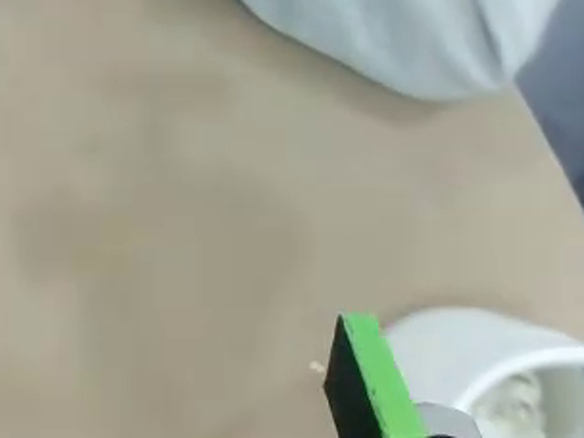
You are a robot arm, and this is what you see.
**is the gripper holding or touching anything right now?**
Nothing clearly visible in its grip.

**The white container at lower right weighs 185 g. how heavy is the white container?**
185 g

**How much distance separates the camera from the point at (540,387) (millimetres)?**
407 mm

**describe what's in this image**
A blurry close view of a tan surface with a pale grey-blue cloth-like item at the top, a white open container at lower right, and a green and black gripper finger in front of it.

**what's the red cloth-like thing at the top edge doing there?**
It's not red, it's pale grey-blue.

